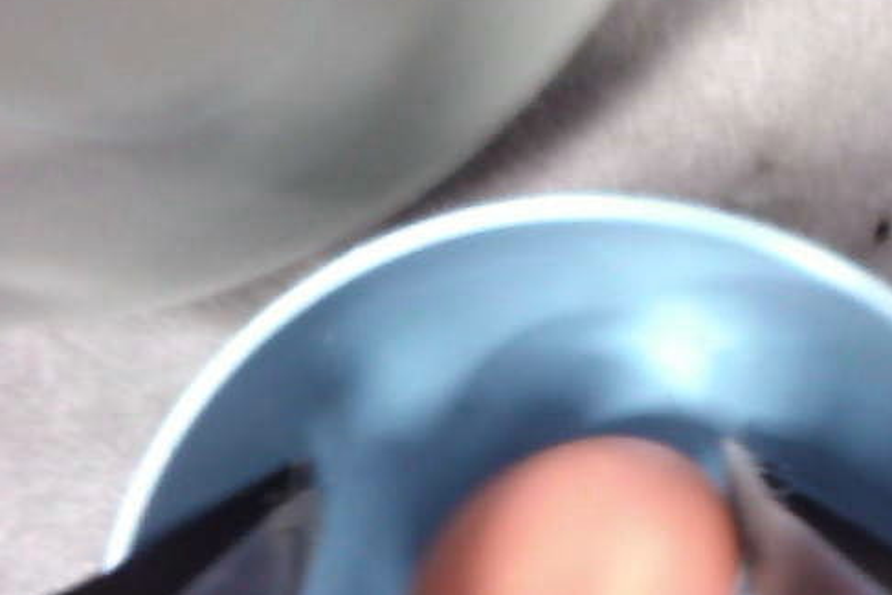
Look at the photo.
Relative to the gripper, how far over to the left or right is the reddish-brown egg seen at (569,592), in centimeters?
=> Right by 0.6 cm.
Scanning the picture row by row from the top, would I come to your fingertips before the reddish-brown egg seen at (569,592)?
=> Yes.
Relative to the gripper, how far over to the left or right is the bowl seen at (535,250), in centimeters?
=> Right by 0.1 cm.
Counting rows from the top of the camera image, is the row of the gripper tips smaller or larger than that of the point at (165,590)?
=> Smaller.
